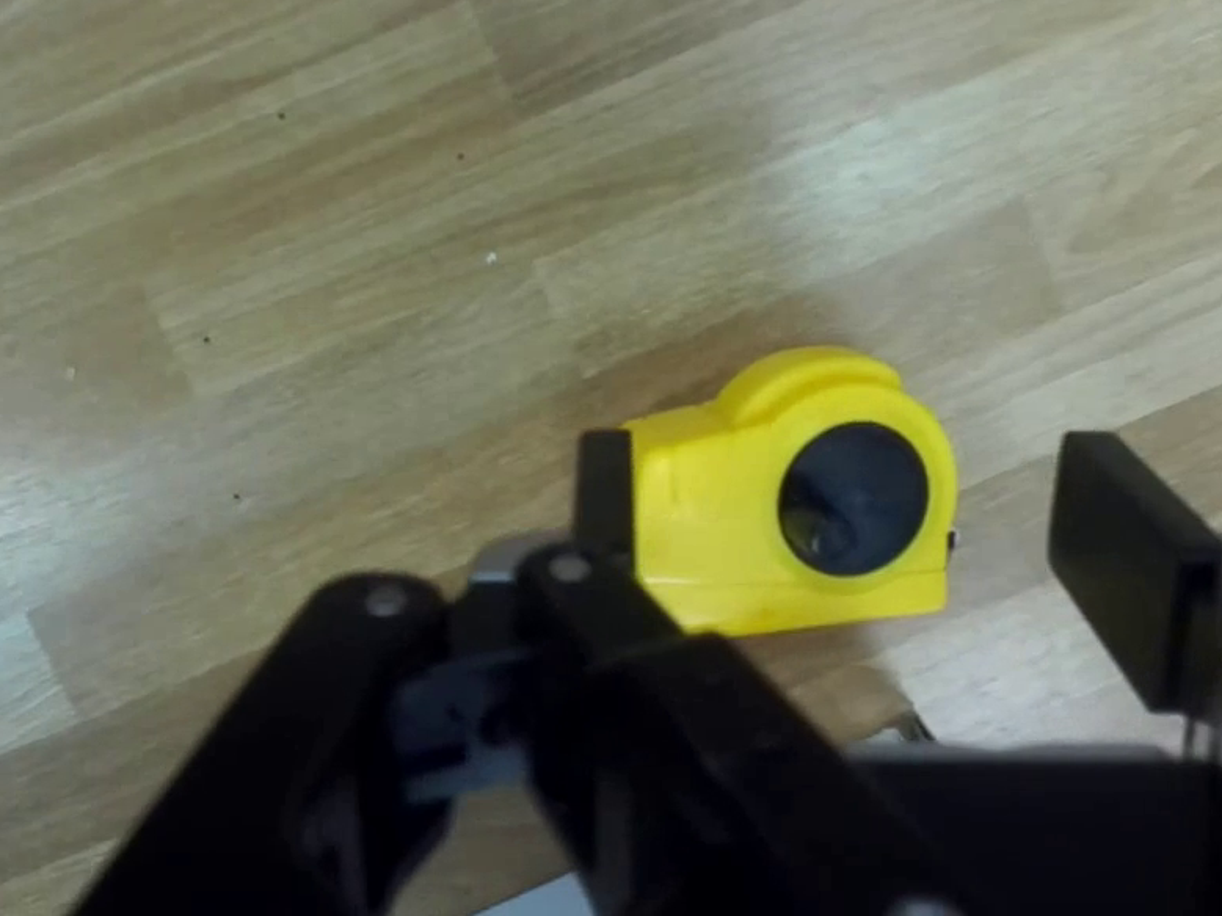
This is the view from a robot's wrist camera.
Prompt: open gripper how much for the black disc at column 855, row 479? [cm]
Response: 2.6 centimeters.

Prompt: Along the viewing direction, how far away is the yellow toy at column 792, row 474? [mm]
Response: 188 millimeters.

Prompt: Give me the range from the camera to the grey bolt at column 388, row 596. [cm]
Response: 11.4 centimeters.

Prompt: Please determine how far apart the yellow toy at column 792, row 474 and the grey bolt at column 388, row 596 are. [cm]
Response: 8.9 centimeters.

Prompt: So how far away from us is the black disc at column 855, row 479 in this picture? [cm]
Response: 18.8 centimeters.

